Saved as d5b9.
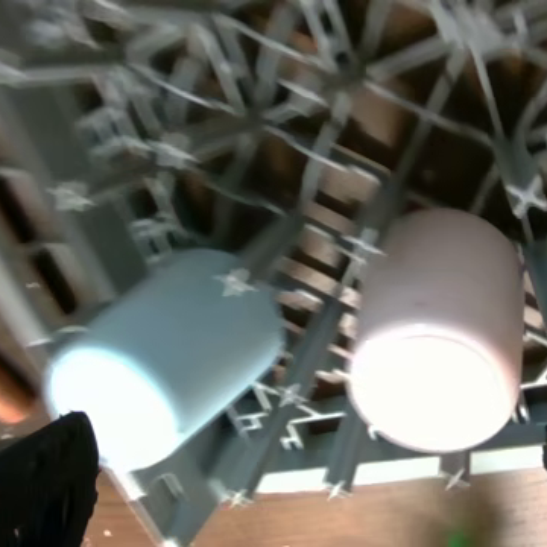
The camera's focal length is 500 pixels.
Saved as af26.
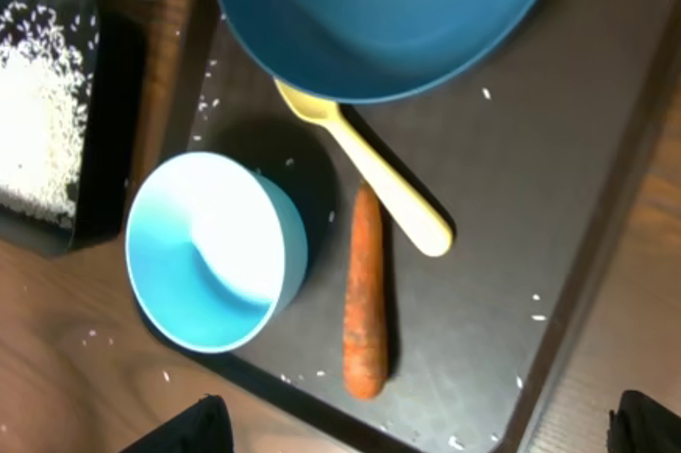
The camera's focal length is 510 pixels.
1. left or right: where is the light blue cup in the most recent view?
left
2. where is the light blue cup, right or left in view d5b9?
left
